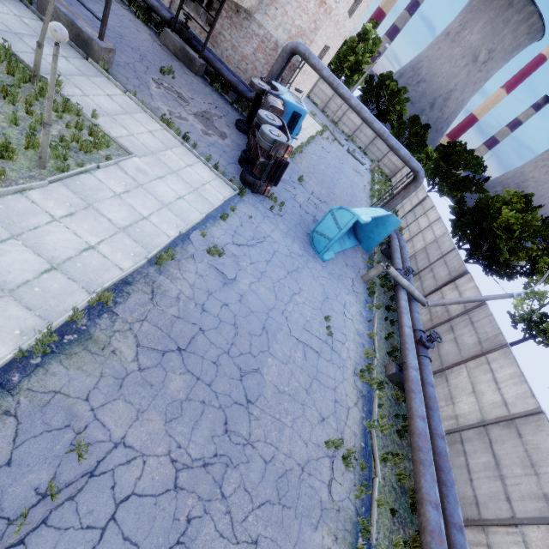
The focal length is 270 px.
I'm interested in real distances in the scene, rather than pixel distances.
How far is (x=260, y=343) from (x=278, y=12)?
825 inches

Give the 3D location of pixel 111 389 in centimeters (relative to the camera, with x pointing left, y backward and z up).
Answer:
(320, -540, -227)

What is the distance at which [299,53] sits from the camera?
16.6 metres

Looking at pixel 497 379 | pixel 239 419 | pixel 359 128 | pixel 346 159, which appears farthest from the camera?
pixel 359 128

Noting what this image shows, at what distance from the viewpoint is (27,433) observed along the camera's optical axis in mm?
4332

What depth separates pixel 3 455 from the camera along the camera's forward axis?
4113 mm

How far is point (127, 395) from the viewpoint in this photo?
550cm

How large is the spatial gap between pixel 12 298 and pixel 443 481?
38.8 ft

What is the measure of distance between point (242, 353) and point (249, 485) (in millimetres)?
2958

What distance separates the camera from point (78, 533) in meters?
4.12

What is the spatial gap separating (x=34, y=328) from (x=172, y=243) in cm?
410

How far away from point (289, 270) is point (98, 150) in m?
7.82

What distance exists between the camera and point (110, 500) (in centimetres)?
452

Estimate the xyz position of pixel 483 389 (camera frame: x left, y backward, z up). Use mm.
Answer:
(-8358, -10984, -4583)

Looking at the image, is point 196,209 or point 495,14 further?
point 495,14

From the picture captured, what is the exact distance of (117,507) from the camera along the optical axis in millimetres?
4527

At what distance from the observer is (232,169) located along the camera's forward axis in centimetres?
1359

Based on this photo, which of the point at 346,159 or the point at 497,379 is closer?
the point at 497,379

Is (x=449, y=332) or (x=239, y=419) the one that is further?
(x=449, y=332)

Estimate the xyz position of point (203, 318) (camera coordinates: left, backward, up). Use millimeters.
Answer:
(1967, -7629, -1228)

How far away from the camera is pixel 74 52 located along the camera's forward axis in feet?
36.4

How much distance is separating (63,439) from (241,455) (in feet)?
11.3

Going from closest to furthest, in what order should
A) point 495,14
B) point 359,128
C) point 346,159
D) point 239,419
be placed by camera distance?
1. point 239,419
2. point 346,159
3. point 359,128
4. point 495,14
